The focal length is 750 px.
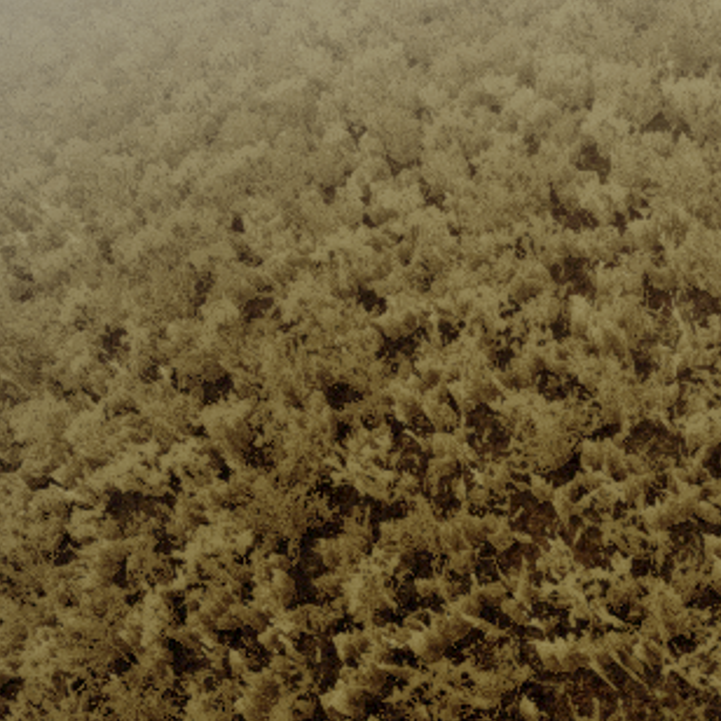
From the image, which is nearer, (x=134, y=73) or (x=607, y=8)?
(x=607, y=8)

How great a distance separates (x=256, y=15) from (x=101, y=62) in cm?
308

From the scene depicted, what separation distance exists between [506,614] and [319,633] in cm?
133

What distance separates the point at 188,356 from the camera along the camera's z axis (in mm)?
6978

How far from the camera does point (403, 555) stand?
5.36m

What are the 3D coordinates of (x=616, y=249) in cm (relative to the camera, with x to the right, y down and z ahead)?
(226, -99, 652)

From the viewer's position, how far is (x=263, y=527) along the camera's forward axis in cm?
575

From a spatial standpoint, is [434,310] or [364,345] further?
[364,345]

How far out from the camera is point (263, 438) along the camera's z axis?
6233 mm

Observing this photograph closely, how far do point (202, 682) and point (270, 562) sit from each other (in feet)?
2.93

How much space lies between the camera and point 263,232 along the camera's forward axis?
844 centimetres

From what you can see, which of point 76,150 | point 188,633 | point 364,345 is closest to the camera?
point 188,633

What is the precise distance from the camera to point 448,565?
5.38m

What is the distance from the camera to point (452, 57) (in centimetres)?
849

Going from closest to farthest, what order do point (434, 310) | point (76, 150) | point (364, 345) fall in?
point (434, 310), point (364, 345), point (76, 150)

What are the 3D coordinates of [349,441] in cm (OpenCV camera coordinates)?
(-8, 61, 594)

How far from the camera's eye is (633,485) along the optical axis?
5056mm

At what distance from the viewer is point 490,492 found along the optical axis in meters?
5.59

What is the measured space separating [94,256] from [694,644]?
7.67 meters

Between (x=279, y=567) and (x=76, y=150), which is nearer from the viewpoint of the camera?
(x=279, y=567)

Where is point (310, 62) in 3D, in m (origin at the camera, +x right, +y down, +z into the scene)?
(-0.72, -4.26, 10.35)

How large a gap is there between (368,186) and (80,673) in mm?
5571

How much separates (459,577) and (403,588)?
0.41 metres
